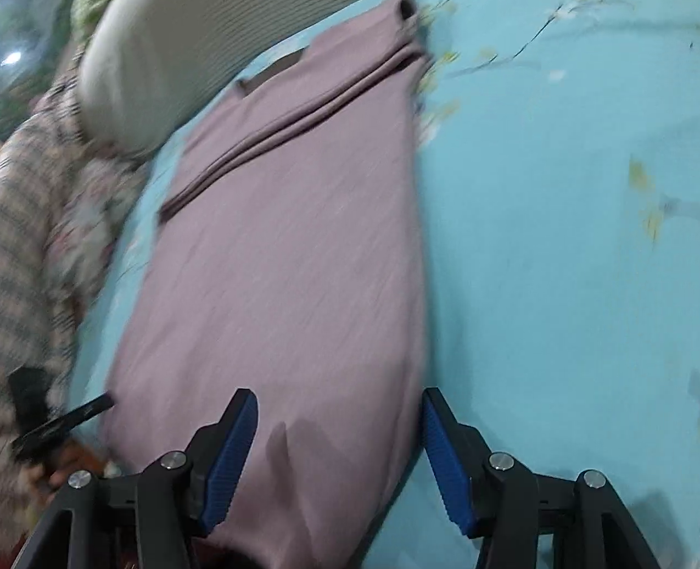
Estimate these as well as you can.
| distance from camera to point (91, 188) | 26 inches |
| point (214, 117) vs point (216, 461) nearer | Point (216, 461) |
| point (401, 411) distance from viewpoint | 5 inches |
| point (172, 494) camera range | 2 inches |
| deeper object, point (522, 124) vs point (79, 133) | Point (79, 133) |
